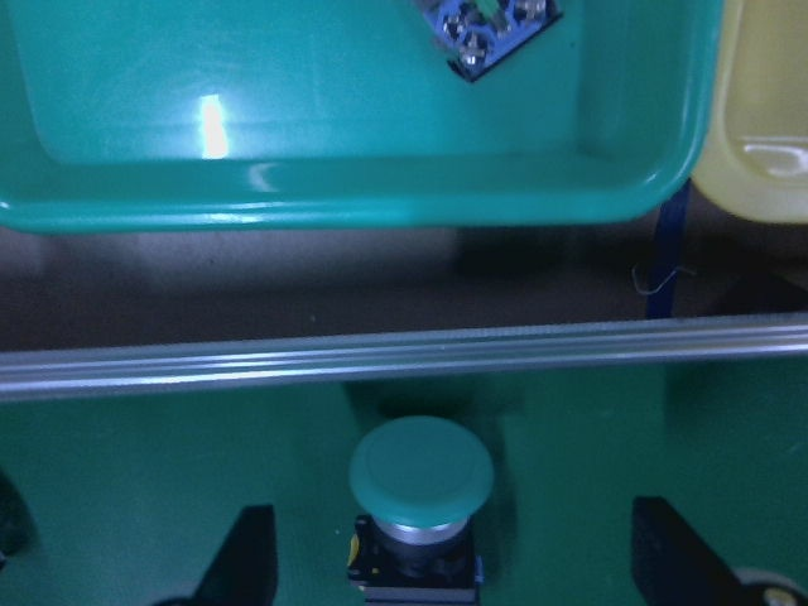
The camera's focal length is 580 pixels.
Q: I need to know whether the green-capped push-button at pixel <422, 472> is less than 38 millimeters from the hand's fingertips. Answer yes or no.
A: yes
